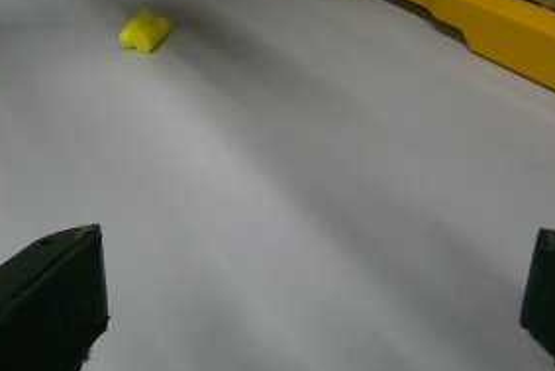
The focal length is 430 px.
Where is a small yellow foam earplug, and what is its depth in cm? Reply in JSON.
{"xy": [144, 32], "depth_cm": 24.2}
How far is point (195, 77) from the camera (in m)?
0.225
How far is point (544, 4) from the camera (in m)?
0.187
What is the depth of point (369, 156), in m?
0.178
